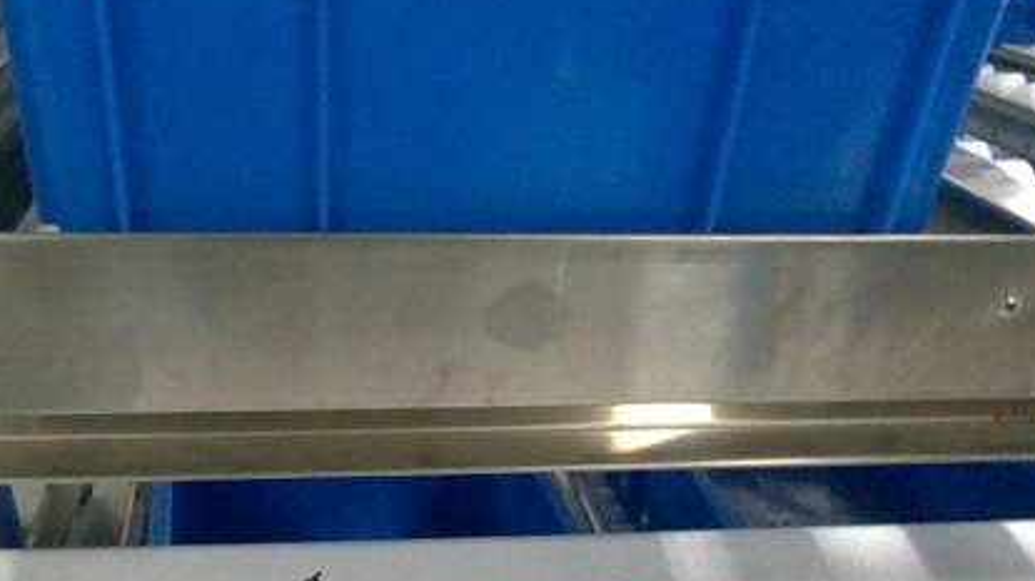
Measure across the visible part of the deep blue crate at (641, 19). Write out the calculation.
Physical size ≈ 31.8 cm
Opposite edges: (6, 19), (1001, 19)
Size in pixels = 1001 − 6 = 995 px
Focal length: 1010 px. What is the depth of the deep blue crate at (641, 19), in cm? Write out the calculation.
Depth = focal length × physical size / size in pixels = 1010 × 31.8 / 995 = 32.3 cm
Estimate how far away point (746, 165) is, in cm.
34.1
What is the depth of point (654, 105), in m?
0.324
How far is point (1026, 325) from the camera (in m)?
0.367
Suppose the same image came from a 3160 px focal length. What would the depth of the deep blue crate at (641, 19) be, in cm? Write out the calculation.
Depth = focal length × physical size / size in pixels = 3160 × 31.8 / 995 = 101.0 cm
